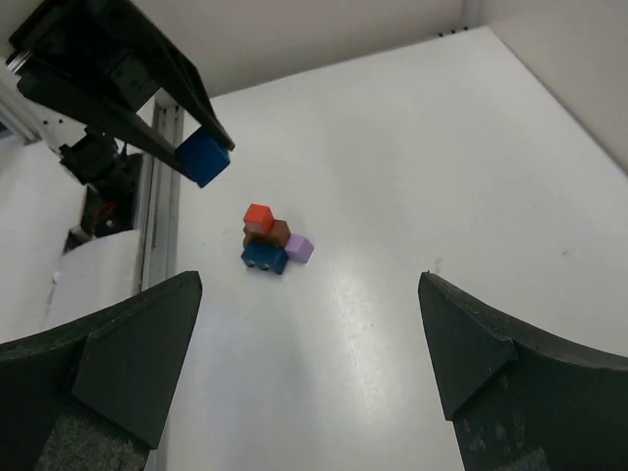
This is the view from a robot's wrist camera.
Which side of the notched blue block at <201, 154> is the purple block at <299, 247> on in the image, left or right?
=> right
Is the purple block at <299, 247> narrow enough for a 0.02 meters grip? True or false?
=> false
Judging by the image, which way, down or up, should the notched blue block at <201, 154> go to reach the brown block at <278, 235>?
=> down
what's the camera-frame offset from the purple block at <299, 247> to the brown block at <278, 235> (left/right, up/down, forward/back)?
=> left by 0.029 meters, up by 0.017 meters and back by 0.019 meters
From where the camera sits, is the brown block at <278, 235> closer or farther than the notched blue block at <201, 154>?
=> farther
